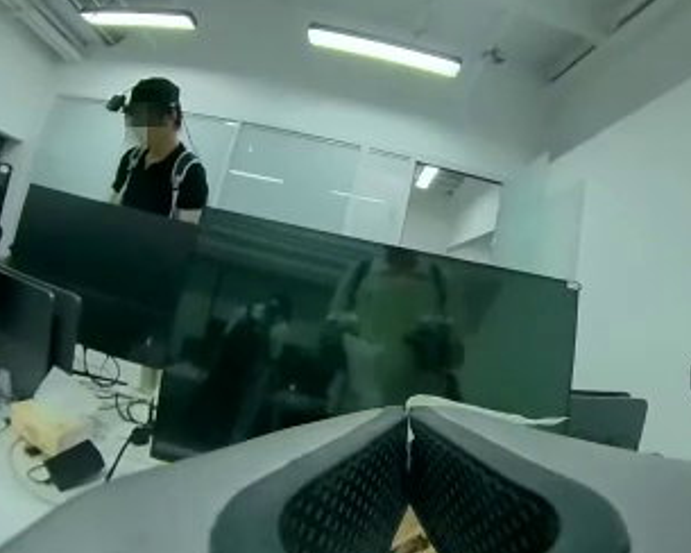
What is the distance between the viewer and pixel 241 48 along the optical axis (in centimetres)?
297.2

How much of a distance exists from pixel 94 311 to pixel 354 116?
281.1 centimetres

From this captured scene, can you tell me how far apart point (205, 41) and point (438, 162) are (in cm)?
269.9

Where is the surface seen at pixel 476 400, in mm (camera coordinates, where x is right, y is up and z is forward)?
(188, -186, 469)

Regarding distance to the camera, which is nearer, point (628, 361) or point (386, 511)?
point (386, 511)

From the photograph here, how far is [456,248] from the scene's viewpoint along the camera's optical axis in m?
3.25

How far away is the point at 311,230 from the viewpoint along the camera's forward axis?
0.49 meters

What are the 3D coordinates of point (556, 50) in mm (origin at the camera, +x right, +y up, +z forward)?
(2038, 2225, 2541)

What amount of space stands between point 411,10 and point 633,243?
2.72 m

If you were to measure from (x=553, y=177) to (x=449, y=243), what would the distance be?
3.852ft

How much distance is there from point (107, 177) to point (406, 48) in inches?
118.80

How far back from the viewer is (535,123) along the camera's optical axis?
2.98m

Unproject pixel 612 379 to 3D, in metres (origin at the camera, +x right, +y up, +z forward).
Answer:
(1.441, -0.610, 1.521)

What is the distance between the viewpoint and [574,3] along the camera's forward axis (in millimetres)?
1884

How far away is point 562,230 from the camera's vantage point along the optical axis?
2.26 metres

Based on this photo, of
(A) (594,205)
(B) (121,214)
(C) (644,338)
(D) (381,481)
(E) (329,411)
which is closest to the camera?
(D) (381,481)

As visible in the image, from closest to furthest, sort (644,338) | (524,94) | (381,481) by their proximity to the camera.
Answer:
(381,481)
(644,338)
(524,94)

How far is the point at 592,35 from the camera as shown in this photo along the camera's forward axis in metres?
1.98

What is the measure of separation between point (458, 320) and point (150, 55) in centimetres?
410.8

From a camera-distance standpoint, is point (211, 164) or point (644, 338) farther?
point (211, 164)

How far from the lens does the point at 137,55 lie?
9.806 ft

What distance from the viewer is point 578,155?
217.4 centimetres
